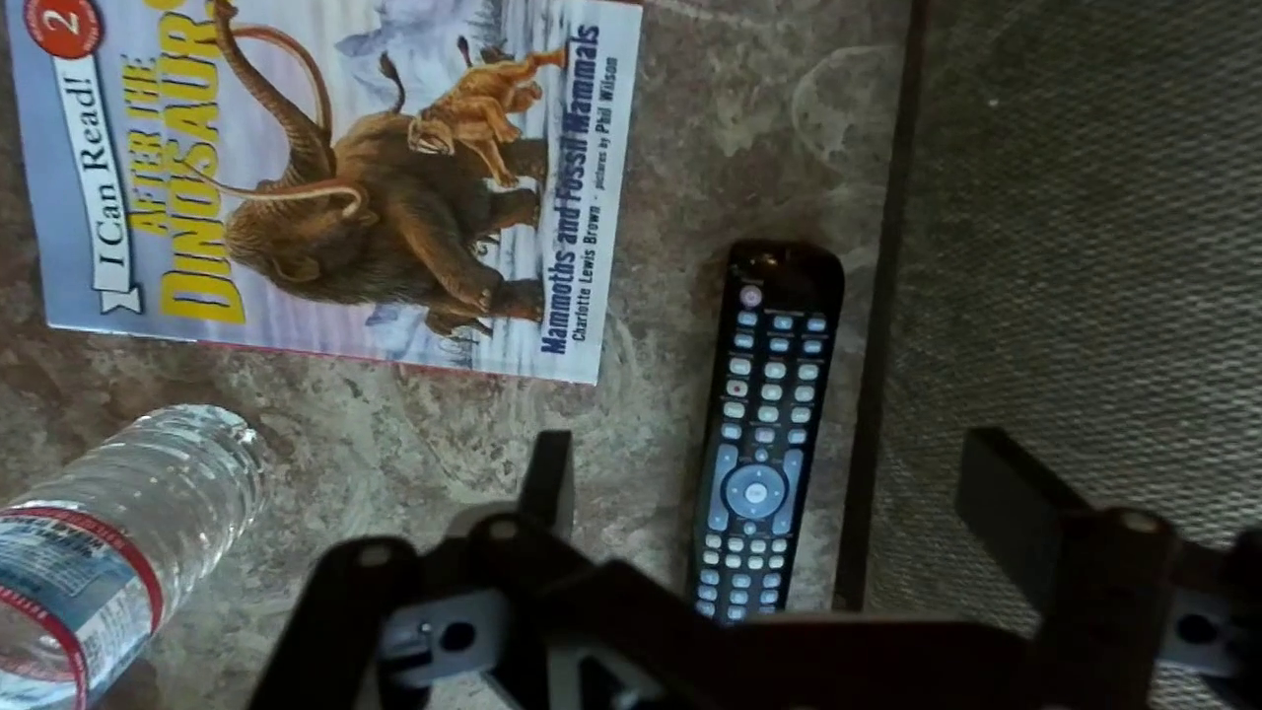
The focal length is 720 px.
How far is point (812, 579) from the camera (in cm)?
36.2
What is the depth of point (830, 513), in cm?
34.9
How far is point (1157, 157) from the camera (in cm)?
19.1
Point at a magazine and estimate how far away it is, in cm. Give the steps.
Location: (326, 166)
Endpoints: (30, 191), (619, 191)
Apparent span = 619 − 30 = 589 px
Actual span ≈ 23.6 cm
Depth = focal length × actual span / apparent span = 720 × 23.6 / 589 = 28.8 cm
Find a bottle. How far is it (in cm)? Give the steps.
Location: (120, 531)
Endpoints: (33, 487), (175, 610)
Apparent span = √((175 − 33)² + (610 − 487)²) = 188 px
Actual span ≈ 6.3 cm
Depth = focal length × actual span / apparent span = 720 × 6.3 / 188 = 24.1 cm
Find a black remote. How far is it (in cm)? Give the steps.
Location: (786, 277)
Endpoints: (707, 424), (814, 441)
Apparent span = √((814 − 707)² + (441 − 424)²) = 108 px
Actual span ≈ 4.6 cm
Depth = focal length × actual span / apparent span = 720 × 4.6 / 108 = 30.7 cm
